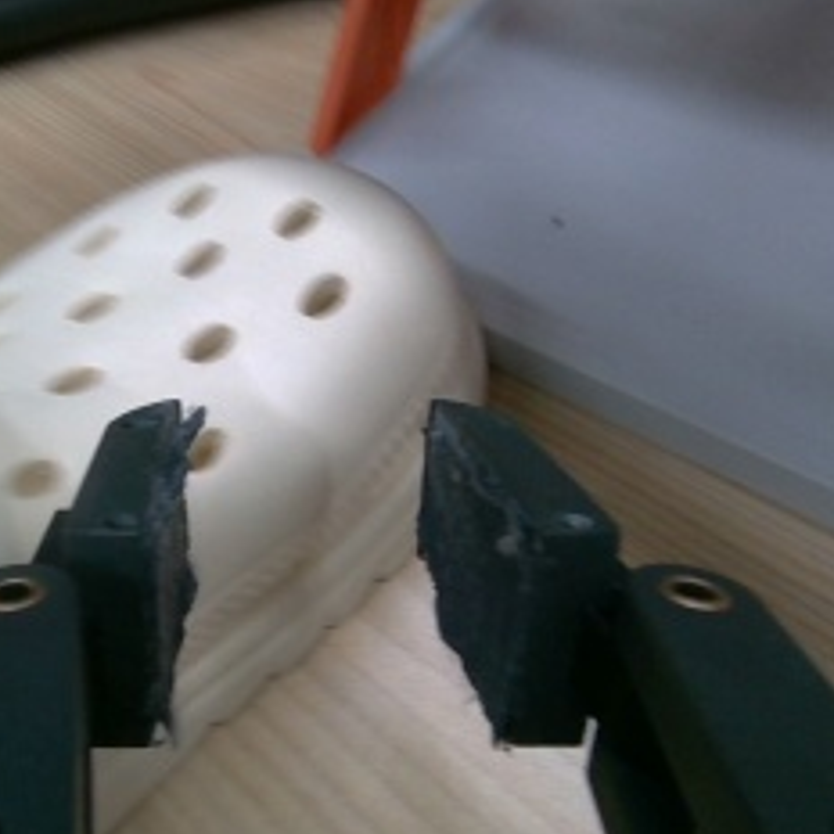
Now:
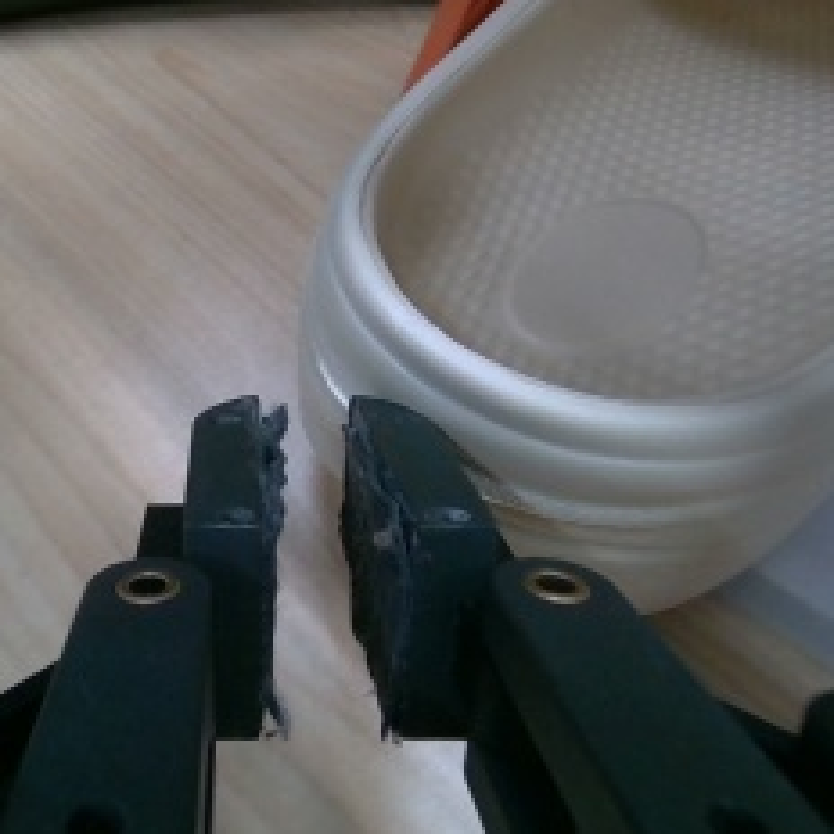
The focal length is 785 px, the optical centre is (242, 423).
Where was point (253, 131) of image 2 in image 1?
[222, 121]
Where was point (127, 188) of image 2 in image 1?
[126, 177]
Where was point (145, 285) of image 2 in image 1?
hidden
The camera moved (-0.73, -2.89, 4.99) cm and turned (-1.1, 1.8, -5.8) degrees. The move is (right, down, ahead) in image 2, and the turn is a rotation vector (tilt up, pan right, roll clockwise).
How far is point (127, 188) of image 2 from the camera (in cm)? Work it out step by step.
In image 1: (126, 177)
Lens distortion: small
With the camera's turn undone = (126, 177) rotated by (1.1, -1.8, 5.8) degrees = (126, 147)
Disparity in y = 147 - 188 = -41 px
Pixels from centre = 147 - 423 = -276 px
Depth = (focal length · move down - pixels from centre · move ahead) / disparity = (785 · (-2.89) - (-276) · 4.99) / (-41) = (-2268.65 - (-1377.24)) / (-41) = -891.41 / (-41) = 21.7 cm
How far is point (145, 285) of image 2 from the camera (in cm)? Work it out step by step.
In image 1: hidden, so can't triangulate
Estimated depth ≈ 19.2 cm
